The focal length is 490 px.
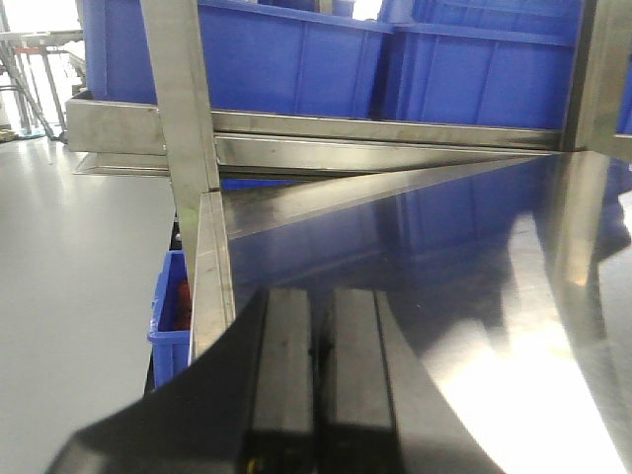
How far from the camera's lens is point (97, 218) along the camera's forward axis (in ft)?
7.885

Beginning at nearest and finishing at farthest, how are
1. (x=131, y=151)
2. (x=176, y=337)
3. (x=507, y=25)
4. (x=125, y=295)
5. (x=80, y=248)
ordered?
1. (x=131, y=151)
2. (x=507, y=25)
3. (x=176, y=337)
4. (x=125, y=295)
5. (x=80, y=248)

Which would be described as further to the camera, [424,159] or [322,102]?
[322,102]

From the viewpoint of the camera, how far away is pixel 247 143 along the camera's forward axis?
2.197 ft

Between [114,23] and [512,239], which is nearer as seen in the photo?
[512,239]

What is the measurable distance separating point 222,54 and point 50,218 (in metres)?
2.069

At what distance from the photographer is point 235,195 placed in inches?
26.17

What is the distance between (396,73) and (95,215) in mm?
2054

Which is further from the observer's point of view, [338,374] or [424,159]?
[424,159]

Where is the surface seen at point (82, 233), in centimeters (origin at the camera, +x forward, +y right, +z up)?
(224.8, -102.3, -8.5)

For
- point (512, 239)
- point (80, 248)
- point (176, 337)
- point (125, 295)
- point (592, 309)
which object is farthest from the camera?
point (80, 248)

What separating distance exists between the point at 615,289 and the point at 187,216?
1.655 feet

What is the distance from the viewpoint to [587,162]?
0.729 metres

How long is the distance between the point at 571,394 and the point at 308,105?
0.600 metres

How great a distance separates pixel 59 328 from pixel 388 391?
168.7cm

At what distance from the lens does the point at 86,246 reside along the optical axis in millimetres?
2110

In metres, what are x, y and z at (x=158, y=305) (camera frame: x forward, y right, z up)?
(0.909, -0.274, -0.168)

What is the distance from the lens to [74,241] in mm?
2166

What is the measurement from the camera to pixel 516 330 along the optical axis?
1.142ft

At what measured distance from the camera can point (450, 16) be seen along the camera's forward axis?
74.0cm

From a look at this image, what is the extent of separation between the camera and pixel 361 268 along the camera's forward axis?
1.447 feet

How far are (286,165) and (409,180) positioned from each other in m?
0.175

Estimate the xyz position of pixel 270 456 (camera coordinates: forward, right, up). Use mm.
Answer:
(70, -5, -34)
